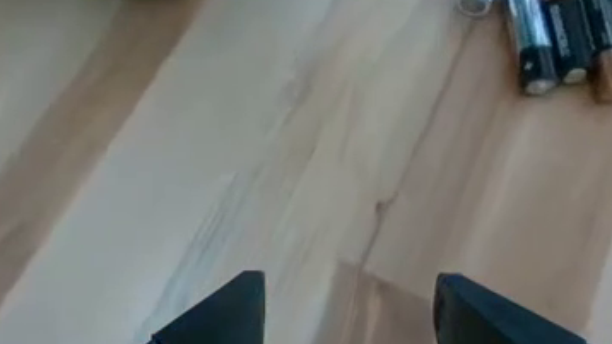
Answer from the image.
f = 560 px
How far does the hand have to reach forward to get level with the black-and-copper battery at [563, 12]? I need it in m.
Roughly 0.125 metres.
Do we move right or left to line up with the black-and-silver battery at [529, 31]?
Hmm, right.
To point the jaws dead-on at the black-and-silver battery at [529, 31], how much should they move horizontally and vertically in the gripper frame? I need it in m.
It's 0.073 metres to the right and 0.046 metres up in the gripper's frame.
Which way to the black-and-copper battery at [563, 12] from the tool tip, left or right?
Right, as far as I can tell.
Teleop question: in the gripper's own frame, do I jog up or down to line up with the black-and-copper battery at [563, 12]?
In the end effector's frame, the vertical direction toward the black-and-copper battery at [563, 12] is up.
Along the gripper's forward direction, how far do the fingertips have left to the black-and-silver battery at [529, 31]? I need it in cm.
Around 11.9 centimetres to go.
